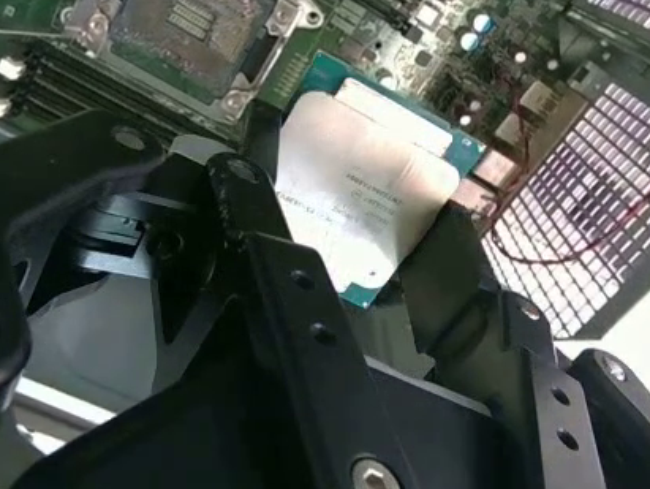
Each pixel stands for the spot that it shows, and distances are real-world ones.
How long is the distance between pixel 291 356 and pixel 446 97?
0.817 feet

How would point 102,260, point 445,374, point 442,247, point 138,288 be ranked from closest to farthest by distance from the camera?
point 102,260
point 445,374
point 442,247
point 138,288

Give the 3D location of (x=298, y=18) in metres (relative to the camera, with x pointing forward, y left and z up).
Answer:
(0.278, 0.012, 0.102)

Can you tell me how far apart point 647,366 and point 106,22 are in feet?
1.263

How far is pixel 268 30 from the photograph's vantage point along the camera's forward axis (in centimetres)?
28.1

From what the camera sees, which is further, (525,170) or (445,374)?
(525,170)

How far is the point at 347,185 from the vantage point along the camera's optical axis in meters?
0.143

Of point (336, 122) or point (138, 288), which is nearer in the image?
point (336, 122)

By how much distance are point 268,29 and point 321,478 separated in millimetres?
252

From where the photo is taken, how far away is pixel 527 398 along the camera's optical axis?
0.301 feet

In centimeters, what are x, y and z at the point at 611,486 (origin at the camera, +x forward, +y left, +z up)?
(10.4, -4.6, -3.9)

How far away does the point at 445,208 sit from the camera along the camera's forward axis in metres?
0.147

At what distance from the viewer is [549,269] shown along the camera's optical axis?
0.793ft

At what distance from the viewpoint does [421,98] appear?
0.301 meters

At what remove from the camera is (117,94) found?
0.294 metres

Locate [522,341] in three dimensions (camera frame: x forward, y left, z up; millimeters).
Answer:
(109, -34, -17)

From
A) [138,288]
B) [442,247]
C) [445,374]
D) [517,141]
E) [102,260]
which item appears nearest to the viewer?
[102,260]

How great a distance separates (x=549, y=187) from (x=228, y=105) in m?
0.151

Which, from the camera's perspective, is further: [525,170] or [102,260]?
[525,170]

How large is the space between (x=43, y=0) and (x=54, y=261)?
0.225 m

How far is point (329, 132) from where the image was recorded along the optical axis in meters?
0.137

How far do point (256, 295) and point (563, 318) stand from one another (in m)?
0.168

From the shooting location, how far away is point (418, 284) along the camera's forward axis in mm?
146
